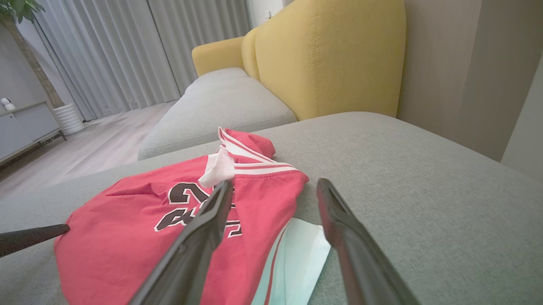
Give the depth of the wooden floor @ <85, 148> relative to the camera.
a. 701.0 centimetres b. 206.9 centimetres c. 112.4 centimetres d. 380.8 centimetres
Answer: b
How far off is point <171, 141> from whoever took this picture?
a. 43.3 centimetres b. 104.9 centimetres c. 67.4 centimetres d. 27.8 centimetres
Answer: c
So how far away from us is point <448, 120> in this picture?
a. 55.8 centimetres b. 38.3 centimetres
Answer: a
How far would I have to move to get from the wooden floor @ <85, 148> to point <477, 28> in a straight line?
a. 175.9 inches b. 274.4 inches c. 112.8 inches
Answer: c
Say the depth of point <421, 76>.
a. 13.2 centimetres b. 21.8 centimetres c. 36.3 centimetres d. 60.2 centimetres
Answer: d
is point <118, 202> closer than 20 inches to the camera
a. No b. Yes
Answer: b
